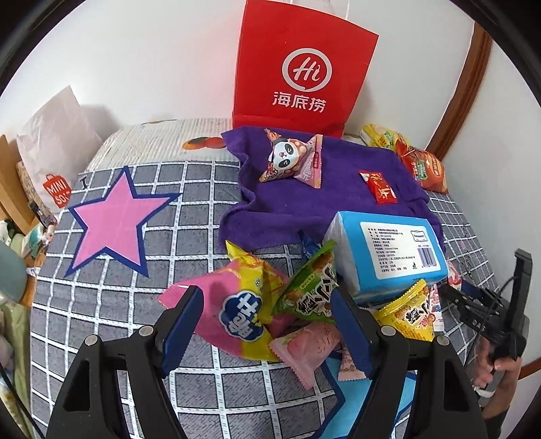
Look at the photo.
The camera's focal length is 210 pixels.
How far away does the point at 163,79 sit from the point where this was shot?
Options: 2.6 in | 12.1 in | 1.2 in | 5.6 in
12.1 in
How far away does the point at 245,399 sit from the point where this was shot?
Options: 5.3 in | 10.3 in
5.3 in
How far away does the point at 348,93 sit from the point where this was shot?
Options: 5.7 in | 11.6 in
11.6 in
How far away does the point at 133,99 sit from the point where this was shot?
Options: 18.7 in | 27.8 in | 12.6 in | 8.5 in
12.6 in
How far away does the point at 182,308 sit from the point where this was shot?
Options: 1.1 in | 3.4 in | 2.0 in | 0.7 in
3.4 in
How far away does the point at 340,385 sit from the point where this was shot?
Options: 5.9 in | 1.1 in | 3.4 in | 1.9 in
5.9 in
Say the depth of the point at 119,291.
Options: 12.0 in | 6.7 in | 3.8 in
6.7 in
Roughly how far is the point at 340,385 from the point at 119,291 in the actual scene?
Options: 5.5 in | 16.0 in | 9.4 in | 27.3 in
9.4 in
